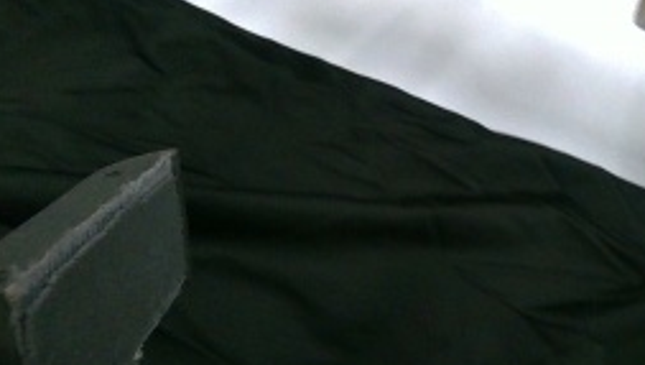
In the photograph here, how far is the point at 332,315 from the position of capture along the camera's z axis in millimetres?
187

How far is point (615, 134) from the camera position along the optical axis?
260 millimetres

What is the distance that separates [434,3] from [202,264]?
19.8cm

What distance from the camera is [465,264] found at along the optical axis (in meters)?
0.205

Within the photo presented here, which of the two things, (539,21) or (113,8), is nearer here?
(113,8)

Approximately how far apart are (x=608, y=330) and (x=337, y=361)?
0.101 meters

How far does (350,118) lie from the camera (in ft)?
0.780

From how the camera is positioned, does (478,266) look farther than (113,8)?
No

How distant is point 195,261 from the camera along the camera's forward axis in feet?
0.629

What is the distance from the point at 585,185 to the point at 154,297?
20.6cm

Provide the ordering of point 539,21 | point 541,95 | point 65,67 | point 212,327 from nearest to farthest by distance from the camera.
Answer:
point 212,327 < point 65,67 < point 541,95 < point 539,21

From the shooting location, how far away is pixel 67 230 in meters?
0.066

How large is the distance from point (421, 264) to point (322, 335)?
0.148ft

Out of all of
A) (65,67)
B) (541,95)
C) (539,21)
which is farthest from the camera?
(539,21)

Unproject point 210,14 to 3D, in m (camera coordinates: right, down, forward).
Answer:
(-0.049, -0.075, 0.249)

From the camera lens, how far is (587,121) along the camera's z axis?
10.36 inches

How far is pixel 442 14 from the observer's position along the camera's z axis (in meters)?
0.299

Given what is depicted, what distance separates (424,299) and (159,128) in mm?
118

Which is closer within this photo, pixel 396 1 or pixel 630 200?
pixel 630 200

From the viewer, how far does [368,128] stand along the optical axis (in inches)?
9.30

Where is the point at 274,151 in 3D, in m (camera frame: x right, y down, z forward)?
(-0.018, -0.012, 0.222)

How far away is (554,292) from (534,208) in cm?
3.7

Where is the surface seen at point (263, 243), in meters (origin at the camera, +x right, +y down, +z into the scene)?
(-0.019, 0.021, 0.200)
